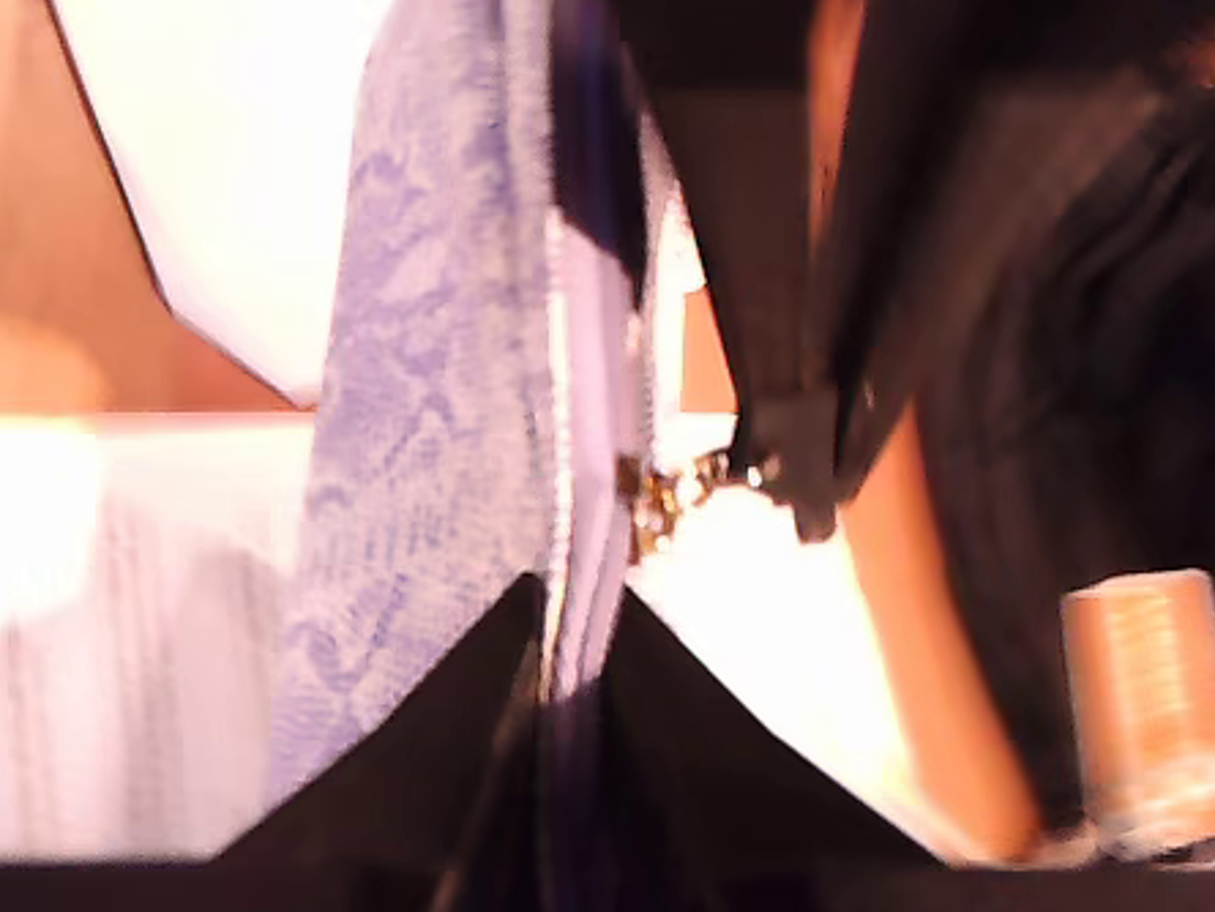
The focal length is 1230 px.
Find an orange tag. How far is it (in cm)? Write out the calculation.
Location: (1148, 659)
Edge pixels: (1137, 574), (1173, 850)
Apparent span = sqrt((1173 - 1137)^2 + (850 - 574)^2) = 278 px
Actual span: about 9.5 cm
Distance = focal length * actual span / apparent span = 1230 * 9.5 / 278 = 42.0 cm
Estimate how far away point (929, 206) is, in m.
0.12
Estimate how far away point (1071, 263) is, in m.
0.48
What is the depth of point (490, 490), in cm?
13.3
